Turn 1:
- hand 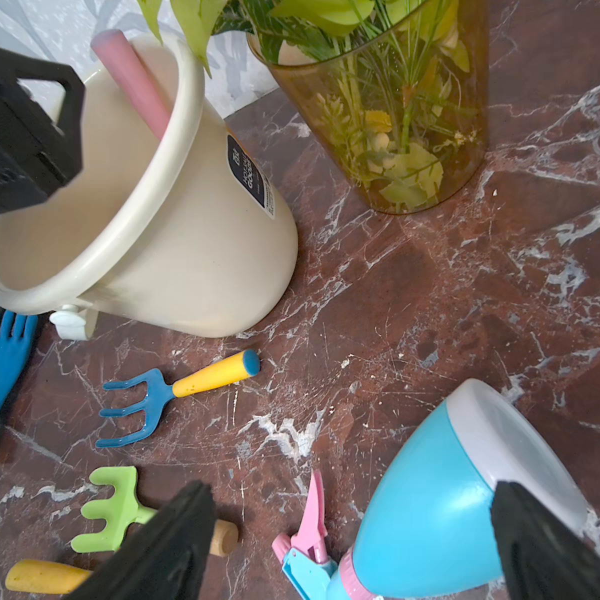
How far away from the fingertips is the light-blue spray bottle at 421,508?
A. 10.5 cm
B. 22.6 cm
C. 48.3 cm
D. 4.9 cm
A. 10.5 cm
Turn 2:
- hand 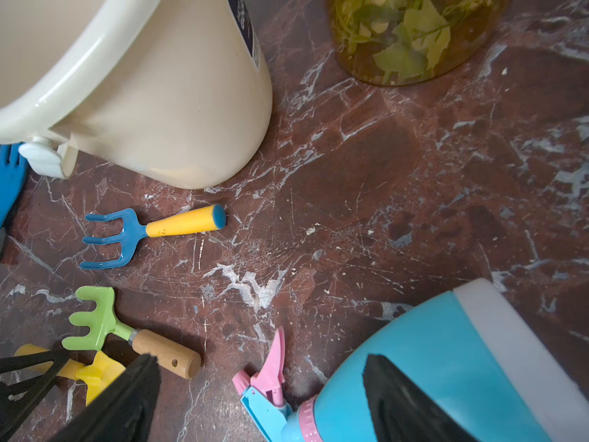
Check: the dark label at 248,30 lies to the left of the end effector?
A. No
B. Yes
B. Yes
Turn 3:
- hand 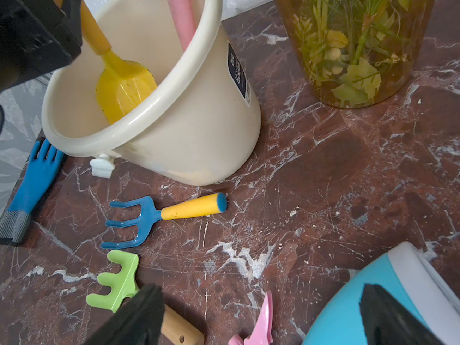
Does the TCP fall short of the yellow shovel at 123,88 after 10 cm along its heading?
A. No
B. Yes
B. Yes
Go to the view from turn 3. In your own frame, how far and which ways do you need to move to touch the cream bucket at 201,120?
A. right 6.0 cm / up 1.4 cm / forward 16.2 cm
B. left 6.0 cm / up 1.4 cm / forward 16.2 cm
B. left 6.0 cm / up 1.4 cm / forward 16.2 cm
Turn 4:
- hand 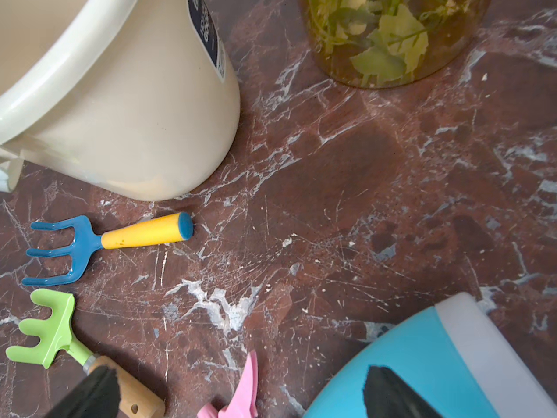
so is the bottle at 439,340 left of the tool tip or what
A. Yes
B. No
B. No
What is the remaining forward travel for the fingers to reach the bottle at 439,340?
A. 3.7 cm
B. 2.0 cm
A. 3.7 cm
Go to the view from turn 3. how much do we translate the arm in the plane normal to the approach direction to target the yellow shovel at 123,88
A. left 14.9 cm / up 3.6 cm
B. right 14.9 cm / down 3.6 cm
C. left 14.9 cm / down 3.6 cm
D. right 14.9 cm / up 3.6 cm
A. left 14.9 cm / up 3.6 cm
